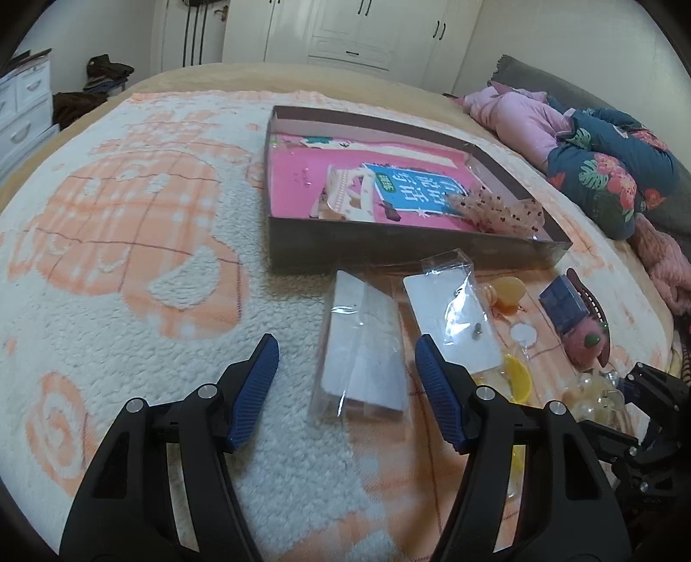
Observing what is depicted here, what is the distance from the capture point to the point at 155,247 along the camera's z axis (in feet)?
0.440

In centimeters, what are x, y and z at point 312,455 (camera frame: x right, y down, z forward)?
(-1.2, 6.9, 8.5)

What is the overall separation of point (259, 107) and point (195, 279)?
34.7 centimetres

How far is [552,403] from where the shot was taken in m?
0.060

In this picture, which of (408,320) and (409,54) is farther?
(409,54)

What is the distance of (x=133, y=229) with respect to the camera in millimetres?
137

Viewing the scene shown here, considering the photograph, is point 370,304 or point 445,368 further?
point 370,304

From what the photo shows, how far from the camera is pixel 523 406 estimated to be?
65 millimetres

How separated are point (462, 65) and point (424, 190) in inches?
118.17

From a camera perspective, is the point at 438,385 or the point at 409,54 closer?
the point at 438,385

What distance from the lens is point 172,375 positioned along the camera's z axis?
91 mm

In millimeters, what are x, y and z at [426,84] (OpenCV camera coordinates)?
(851, -1994, 2157)

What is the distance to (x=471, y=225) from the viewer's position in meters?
0.230

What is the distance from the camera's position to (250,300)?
13.1 cm

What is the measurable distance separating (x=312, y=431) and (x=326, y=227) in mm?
93

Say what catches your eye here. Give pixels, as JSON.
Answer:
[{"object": "clear packet", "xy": [363, 359]}]

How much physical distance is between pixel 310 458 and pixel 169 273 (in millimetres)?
119

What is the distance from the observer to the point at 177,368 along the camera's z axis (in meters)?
0.094
